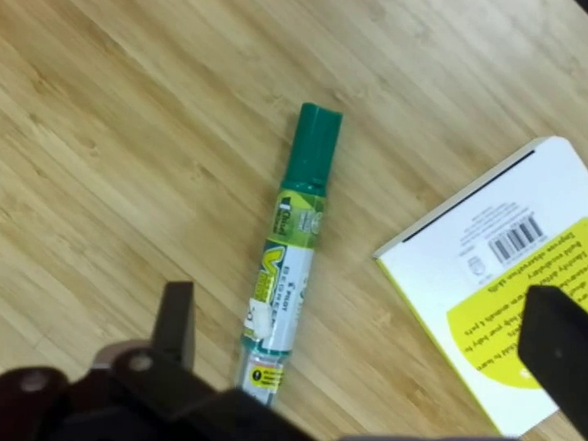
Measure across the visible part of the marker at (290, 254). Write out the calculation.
Physical span ≈ 2.0 cm
Endpoints: (264, 248), (311, 259)
Span in pixels = √((311 − 264)² + (259 − 248)²) = 48 px
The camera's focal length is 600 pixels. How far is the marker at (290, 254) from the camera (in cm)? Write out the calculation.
Distance = focal length × physical span ÷ span in pixels = 600 × 2.0 ÷ 48 = 25.0 cm
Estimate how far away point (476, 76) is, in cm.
25.7
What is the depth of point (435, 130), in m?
0.259
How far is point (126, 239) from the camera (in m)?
0.259
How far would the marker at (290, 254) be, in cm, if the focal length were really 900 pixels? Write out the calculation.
Distance = focal length × physical span ÷ span in pixels = 900 × 2.0 ÷ 48 = 37.5 cm
